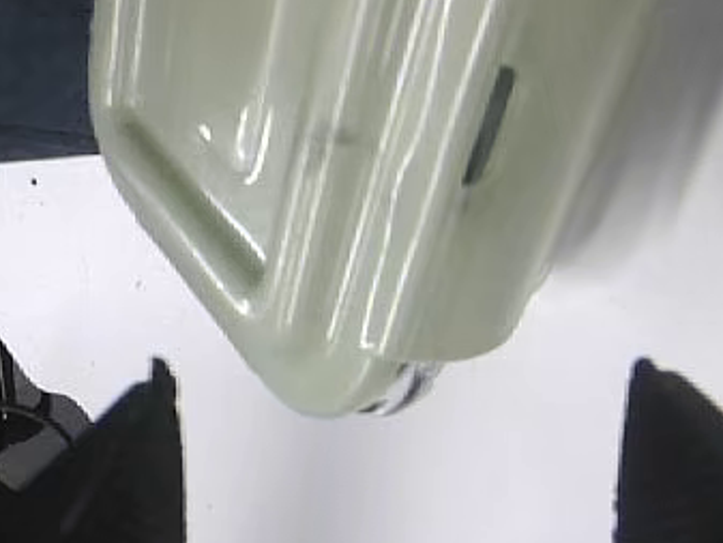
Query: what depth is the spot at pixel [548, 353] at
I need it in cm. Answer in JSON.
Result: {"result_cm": 21.4}
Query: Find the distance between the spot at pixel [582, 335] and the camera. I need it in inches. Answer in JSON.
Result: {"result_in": 8.1}
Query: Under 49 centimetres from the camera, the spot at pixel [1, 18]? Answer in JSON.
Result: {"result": true}
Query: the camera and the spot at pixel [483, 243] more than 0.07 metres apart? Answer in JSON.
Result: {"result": true}
